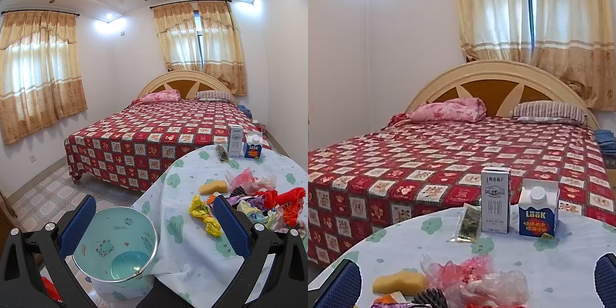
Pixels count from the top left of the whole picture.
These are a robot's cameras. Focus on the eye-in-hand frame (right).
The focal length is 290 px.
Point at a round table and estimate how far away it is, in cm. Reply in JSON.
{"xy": [609, 245], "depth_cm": 48.4}
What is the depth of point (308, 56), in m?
2.225
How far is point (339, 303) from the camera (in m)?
0.087
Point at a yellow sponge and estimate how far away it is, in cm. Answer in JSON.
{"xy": [399, 282], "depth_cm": 38.9}
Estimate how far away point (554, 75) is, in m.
2.468
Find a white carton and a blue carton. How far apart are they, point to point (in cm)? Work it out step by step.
White carton: at (495, 201), depth ~ 56.4 cm
Blue carton: at (538, 212), depth ~ 53.7 cm
Offset in the image plane ~ 8.3 cm
Depth offset = 56.4 - 53.7 = 2.7 cm
Distance = sqrt(offset in the image plane**2 + depth offset**2) = sqrt(8.3**2 + 2.7**2) = 8.7 cm
